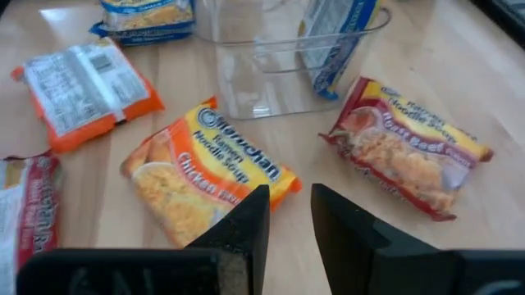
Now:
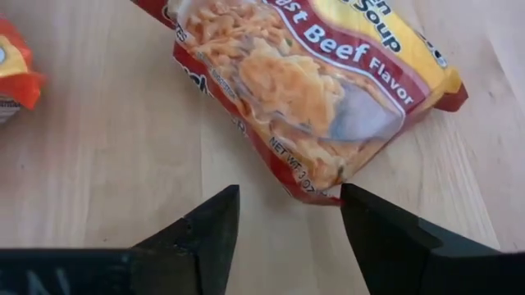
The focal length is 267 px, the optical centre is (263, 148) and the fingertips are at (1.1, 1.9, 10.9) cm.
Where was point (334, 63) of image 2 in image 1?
[429, 153]
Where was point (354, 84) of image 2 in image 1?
[443, 162]
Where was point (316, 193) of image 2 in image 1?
[445, 214]
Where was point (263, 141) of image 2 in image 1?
[412, 195]
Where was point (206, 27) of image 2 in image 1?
[364, 146]
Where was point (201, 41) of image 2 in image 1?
[363, 153]
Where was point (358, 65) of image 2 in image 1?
[441, 152]
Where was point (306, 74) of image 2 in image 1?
[420, 161]
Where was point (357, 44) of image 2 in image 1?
[436, 143]
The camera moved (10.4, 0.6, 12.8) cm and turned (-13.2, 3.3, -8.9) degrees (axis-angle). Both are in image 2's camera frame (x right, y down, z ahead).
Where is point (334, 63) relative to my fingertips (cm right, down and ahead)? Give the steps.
In image 1: (429, 153)
Lens distortion: small
Corrected for the turn = (429, 153) rotated by (13.2, -3.3, 8.9) degrees = (412, 116)
Shift in x = 412 - 334 = 78 px
Pixels from centre = 412 - 263 = 149 px
Depth = (focal length · move right - pixels from centre · move ahead) / shift = (267 · 10.4 - 149 · 12.8) / 78 = (2776.8 - 1907.2) / 78 = 869.6 / 78 = 11.1 cm
Right of the camera = (x - centre x) · depth / focal length = (334 - 263) · 11.1 / 267 = 3.0 cm
Down from the camera = (y - centre y) · depth / focal length = (63 - 148) · 11.1 / 267 = -3.5 cm
From the fingertips = (right, down, depth) - fingertips = (3.0, -3.5, 11.1) - (1.1, 1.9, 10.9) = (1.9, -5.4, 0.2) cm
If I closed now, would that point be between the fingertips? no
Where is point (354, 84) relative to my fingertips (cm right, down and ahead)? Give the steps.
In image 1: (443, 162)
Lens distortion: too large to triangulate
Depth ≈ 10.0 cm
Right of the camera = (x - centre x) · depth / focal length = (354 - 263) · 10.0 / 267 = 3.4 cm
Down from the camera = (y - centre y) · depth / focal length = (84 - 148) · 10.0 / 267 = -2.4 cm
From the fingertips = (right, down, depth) - fingertips = (3.4, -2.4, 10.0) - (1.1, 1.9, 10.9) = (2.3, -4.3, -0.9) cm
If I closed now, would that point be between the fingertips? no
